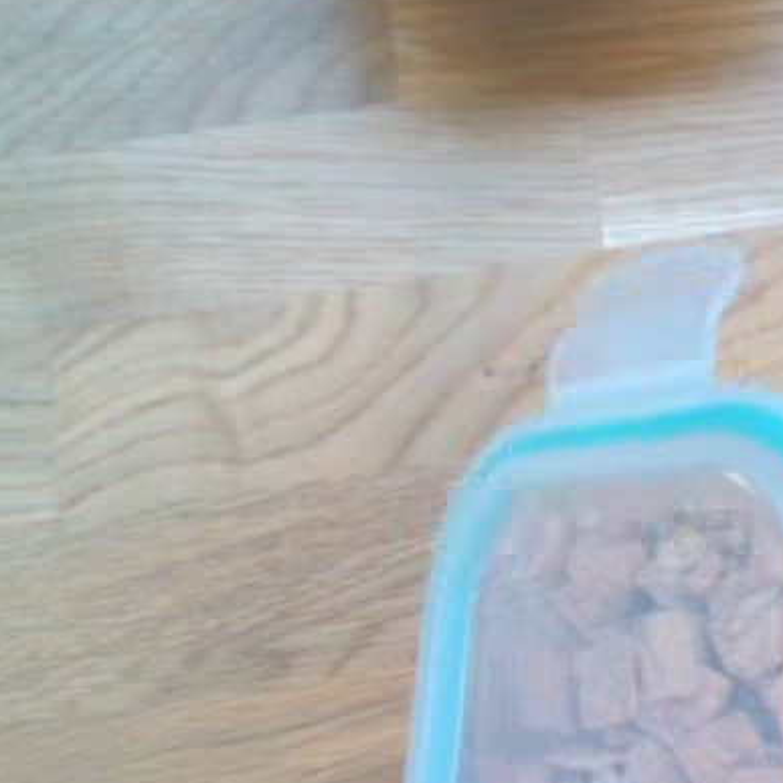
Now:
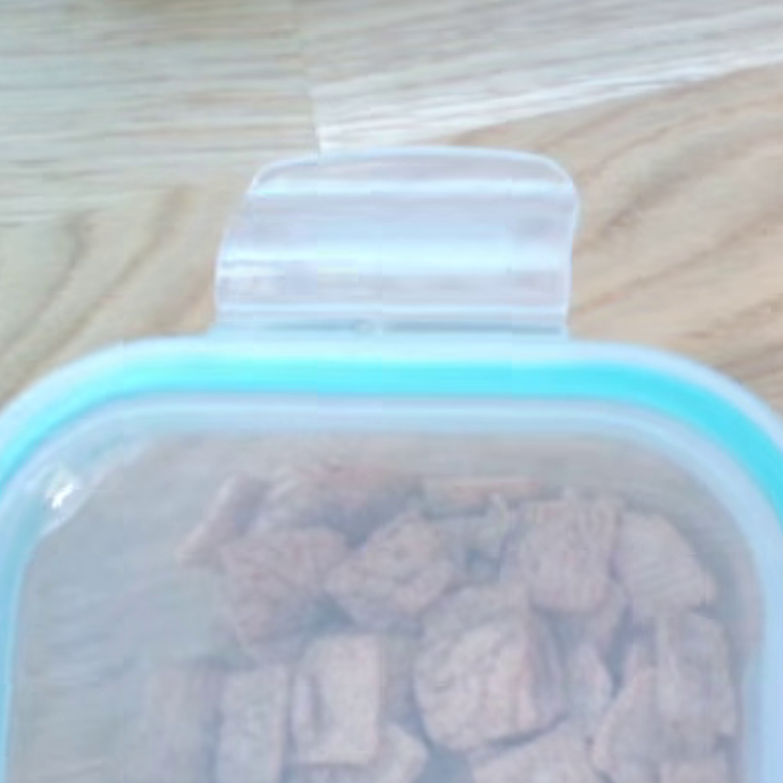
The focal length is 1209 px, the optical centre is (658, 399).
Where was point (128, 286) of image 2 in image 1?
[461, 332]
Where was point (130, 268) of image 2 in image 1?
[463, 319]
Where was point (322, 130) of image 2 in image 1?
[606, 229]
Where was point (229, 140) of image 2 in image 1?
[537, 232]
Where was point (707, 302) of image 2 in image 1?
out of view
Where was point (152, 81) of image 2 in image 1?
[482, 188]
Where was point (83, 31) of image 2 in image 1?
[432, 149]
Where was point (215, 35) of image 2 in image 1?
[528, 158]
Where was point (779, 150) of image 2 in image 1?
out of view
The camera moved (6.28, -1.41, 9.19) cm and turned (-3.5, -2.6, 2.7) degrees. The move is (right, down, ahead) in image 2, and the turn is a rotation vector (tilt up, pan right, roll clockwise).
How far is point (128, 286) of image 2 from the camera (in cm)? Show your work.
Same point in image 1: (461, 332)
Lens distortion: small
With the camera's turn undone = (461, 332) rotated by (3.5, 2.6, -2.7) degrees = (511, 266)
Parallax in x = 511 − 128 = 383 px
Pixels from centre = 511 − 658 = -147 px
Depth = (focal length × move right − pixels from centre × move ahead) / parallax = (1209 × 6.28 − (-147) × 9.19) / 383 = (7592.52 − (-1350.93)) / 383 = 8943.45 / 383 = 23.4 cm
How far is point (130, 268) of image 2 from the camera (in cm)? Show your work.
Same point in image 1: (463, 319)
Lens distortion: small
With the camera's turn undone = (463, 319) rotated by (3.5, 2.6, -2.7) degrees = (513, 253)
Parallax in x = 513 − 130 = 383 px
Pixels from centre = 513 − 658 = -145 px
Depth = (focal length × move right − pixels from centre × move ahead) / parallax = (1209 × 6.28 − (-145) × 9.19) / 383 = (7592.52 − (-1332.55)) / 383 = 8925.07 / 383 = 23.3 cm
